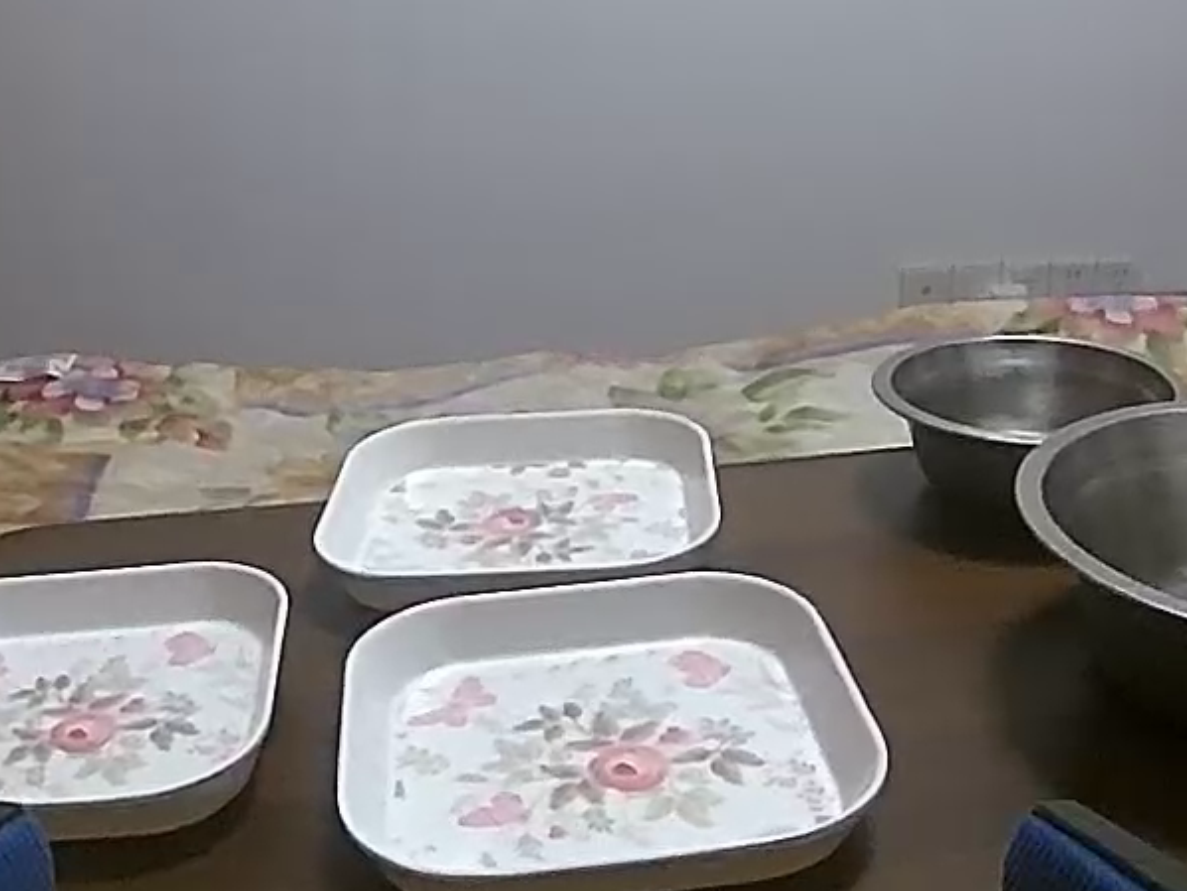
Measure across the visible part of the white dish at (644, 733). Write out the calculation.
Physical size ~ 15.0 cm
Opposite edges: (338, 769), (869, 712)
Size in the image = sqrt((869 - 338)**2 + (769 - 712)**2) = 534 px
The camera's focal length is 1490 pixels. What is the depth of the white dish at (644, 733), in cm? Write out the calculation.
Distance = focal length * physical size / size in the image = 1490 * 15.0 / 534 = 41.9 cm
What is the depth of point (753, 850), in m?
0.35
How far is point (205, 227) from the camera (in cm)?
219.6
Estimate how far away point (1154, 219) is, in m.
2.20
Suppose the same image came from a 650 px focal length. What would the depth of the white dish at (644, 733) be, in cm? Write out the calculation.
Distance = focal length * physical size / size in the image = 650 * 15.0 / 534 = 18.3 cm
